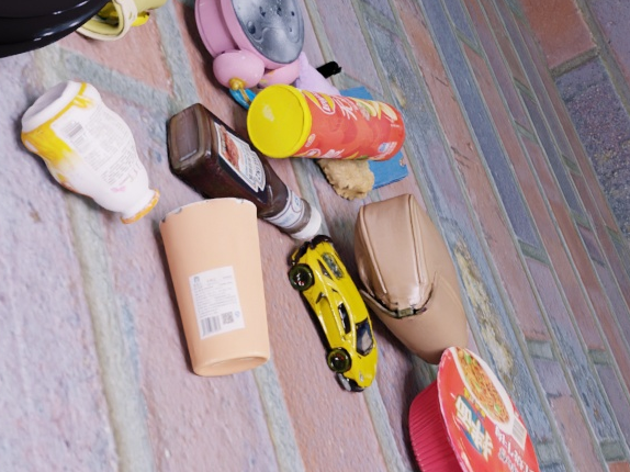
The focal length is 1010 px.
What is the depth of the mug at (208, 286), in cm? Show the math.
Edges: (204, 200), (234, 374)
Physical size parallel to the image plane: about 13.6 cm
Size in pixels = sqrt((234 - 204)^2 + (374 - 200)^2) = 177 px
Distance from the camera = focal length * physical size / size in pixels = 1010 * 13.6 / 177 = 77.6 cm
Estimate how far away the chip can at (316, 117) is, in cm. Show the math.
Edges: (246, 120), (404, 123)
Physical size parallel to the image plane: about 16.6 cm
Size in pixels = sqrt((404 - 246)^2 + (123 - 120)^2) = 158 px
Distance from the camera = focal length * physical size / size in pixels = 1010 * 16.6 / 158 = 106.1 cm
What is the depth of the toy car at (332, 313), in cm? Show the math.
Edges: (304, 242), (370, 386)
Physical size parallel to the image plane: about 15.4 cm
Size in pixels = sqrt((370 - 304)^2 + (386 - 242)^2) = 158 px
Distance from the camera = focal length * physical size / size in pixels = 1010 * 15.4 / 158 = 98.4 cm
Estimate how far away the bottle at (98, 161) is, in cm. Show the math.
Edges: (42, 94), (147, 213)
Physical size parallel to the image plane: about 11.4 cm
Size in pixels = sqrt((147 - 42)^2 + (213 - 94)^2) = 159 px
Distance from the camera = focal length * physical size / size in pixels = 1010 * 11.4 / 159 = 72.4 cm
